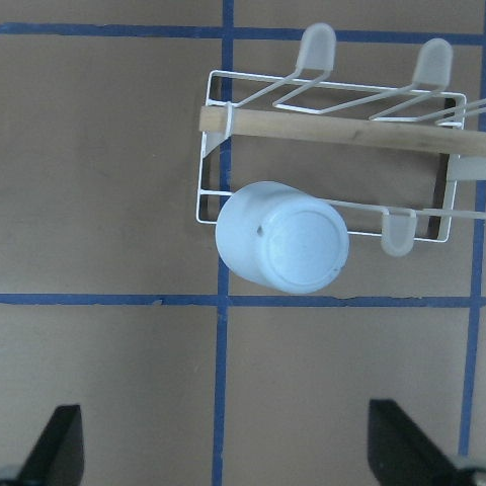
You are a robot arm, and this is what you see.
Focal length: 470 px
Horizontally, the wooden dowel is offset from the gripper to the right.
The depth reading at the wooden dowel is 10 inches.
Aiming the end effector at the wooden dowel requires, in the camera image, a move up.
